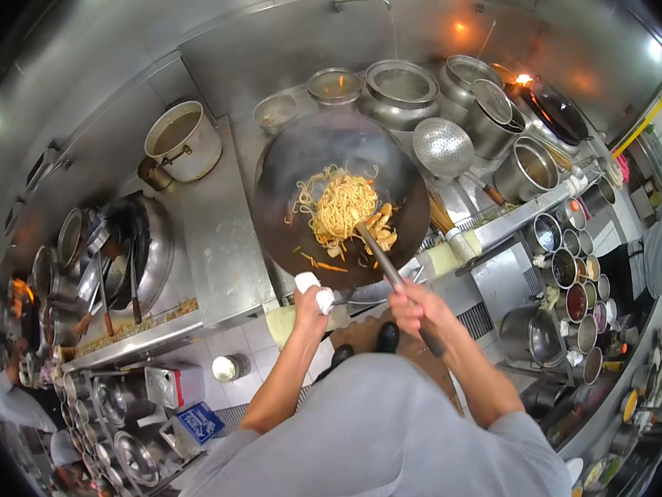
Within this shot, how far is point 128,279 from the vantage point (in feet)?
2.31

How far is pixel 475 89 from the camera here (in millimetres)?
758

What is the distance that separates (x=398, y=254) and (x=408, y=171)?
0.23m

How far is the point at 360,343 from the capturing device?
152.1 cm

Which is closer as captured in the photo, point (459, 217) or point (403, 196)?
point (403, 196)

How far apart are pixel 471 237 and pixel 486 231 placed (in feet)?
0.29

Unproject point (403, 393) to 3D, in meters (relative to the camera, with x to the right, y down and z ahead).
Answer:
(0.102, 0.206, 0.309)

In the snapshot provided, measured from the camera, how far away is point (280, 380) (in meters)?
0.41

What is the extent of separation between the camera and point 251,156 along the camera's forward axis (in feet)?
3.19

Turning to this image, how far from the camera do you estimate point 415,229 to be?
0.61 metres

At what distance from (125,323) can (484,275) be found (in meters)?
1.96

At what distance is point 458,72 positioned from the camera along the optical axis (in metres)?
1.00

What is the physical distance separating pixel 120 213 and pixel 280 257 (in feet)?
2.69

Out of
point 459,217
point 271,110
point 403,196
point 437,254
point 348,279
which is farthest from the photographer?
point 271,110

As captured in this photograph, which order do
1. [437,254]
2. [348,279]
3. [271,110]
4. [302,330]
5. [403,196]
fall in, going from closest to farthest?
1. [302,330]
2. [348,279]
3. [403,196]
4. [437,254]
5. [271,110]

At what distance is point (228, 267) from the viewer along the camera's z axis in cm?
80.7

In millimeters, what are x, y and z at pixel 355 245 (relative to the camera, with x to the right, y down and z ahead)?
(66, -7, 672)

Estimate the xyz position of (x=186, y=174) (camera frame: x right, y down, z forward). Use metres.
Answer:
(-0.565, -0.286, 0.844)

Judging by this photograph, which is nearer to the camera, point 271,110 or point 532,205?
point 532,205

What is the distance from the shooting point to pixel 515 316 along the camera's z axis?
3.713 ft

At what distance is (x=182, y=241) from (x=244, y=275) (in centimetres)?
33.6

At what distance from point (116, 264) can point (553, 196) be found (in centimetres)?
192.6
